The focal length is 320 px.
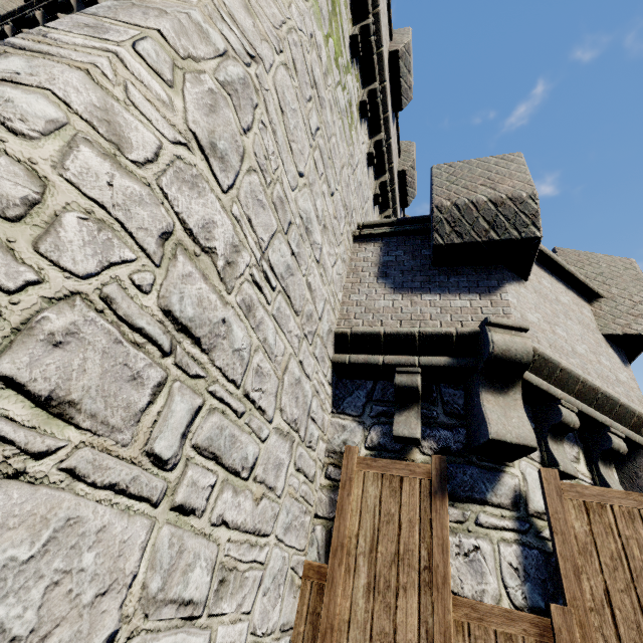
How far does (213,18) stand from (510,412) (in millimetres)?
4373

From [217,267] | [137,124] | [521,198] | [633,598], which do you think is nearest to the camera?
[137,124]

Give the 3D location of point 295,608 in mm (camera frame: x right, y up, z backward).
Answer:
(-252, -2816, -3156)

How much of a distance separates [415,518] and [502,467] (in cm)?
115

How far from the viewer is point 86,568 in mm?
1239

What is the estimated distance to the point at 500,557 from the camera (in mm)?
3102

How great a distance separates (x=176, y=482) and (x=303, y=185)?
2967 millimetres

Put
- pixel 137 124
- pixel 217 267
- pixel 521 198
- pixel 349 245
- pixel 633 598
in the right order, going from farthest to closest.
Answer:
pixel 349 245
pixel 521 198
pixel 633 598
pixel 217 267
pixel 137 124

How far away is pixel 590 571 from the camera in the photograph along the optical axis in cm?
282

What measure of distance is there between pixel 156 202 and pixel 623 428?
616 centimetres

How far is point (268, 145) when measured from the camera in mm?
2695

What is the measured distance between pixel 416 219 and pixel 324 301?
8.98 feet

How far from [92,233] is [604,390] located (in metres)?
5.90

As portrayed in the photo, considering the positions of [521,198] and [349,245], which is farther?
[349,245]

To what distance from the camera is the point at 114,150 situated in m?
1.44

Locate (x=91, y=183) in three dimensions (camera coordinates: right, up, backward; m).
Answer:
(-0.95, 0.57, -1.33)

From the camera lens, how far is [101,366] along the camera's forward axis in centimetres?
130

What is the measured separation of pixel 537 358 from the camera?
4.02m

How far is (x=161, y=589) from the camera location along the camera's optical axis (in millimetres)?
1580

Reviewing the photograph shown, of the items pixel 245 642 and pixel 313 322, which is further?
pixel 313 322

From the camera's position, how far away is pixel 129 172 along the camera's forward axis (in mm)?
1470

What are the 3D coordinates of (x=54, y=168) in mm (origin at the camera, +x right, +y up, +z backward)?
(-1024, 588, -1234)
